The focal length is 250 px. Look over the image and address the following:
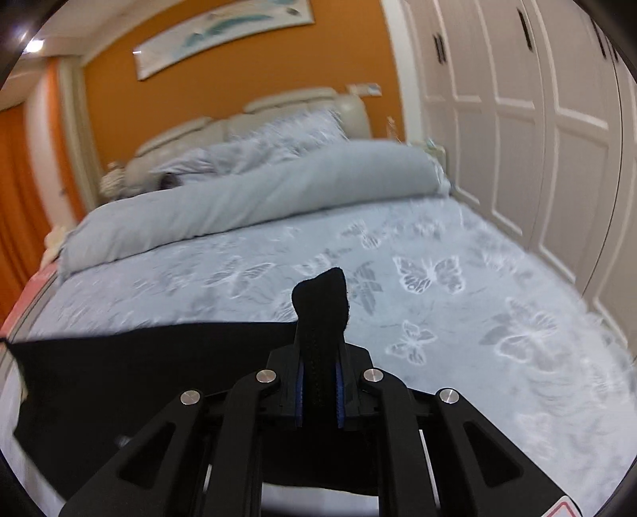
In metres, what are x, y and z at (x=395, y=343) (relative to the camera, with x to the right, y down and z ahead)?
(0.097, 0.098, 0.300)

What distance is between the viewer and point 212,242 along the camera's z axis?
0.67 m

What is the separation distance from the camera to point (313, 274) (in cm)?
45.7

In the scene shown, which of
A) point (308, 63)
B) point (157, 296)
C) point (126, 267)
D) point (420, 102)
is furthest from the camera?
point (420, 102)

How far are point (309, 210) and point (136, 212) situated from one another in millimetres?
718

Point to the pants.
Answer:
[120, 366]

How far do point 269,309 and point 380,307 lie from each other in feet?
0.58

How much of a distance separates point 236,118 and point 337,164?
3.976 feet

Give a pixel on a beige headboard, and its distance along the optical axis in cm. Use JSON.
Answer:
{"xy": [279, 111], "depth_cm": 134.5}

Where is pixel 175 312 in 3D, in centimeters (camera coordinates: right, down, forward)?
(-28.9, 9.0, 42.9)

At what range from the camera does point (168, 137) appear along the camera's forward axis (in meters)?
1.36

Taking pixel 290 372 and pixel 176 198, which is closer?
pixel 290 372

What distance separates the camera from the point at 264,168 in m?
0.73

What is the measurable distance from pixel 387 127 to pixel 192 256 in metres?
1.62

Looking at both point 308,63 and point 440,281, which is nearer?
point 440,281

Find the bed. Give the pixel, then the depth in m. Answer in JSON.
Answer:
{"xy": [438, 285], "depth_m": 0.369}

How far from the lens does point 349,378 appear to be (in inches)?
3.02

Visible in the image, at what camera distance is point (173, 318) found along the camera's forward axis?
41.4 cm

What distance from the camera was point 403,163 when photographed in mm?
628

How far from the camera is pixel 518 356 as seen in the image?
227mm
